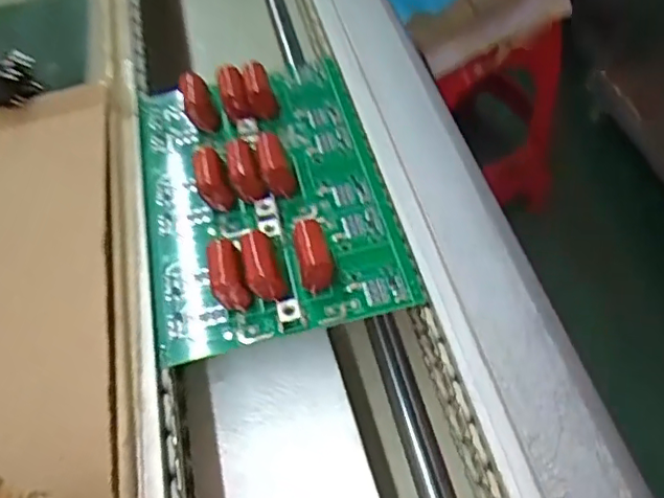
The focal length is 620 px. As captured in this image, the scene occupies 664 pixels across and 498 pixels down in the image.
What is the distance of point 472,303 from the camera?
10.82 inches

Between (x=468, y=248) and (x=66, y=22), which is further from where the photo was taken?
(x=66, y=22)

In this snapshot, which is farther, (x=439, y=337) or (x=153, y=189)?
(x=153, y=189)

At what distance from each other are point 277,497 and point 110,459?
0.281 feet

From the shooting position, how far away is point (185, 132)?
1.204ft

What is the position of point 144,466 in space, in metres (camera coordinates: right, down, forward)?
(-0.073, 0.085, 0.243)

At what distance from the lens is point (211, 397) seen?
1.034ft

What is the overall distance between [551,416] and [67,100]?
0.321m

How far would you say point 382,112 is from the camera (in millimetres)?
350

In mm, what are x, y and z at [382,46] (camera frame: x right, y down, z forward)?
(31, -125, 383)

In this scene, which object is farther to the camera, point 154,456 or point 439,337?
point 439,337

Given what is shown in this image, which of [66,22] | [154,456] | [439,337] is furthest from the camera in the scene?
[66,22]

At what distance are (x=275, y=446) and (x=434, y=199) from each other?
144 mm

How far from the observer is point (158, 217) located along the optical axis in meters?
0.327

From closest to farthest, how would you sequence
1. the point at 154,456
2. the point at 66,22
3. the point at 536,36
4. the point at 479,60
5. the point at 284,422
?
1. the point at 154,456
2. the point at 284,422
3. the point at 66,22
4. the point at 479,60
5. the point at 536,36

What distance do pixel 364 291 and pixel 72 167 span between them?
187mm

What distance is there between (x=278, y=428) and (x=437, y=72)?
2.637 feet

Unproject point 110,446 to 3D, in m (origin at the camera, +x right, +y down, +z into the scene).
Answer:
(-0.086, 0.076, 0.239)

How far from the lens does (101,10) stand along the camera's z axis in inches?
16.68

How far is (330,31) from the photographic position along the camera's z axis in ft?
1.342

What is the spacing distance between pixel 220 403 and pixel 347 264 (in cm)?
9.6

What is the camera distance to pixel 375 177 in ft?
1.090

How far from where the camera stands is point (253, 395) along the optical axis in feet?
1.034
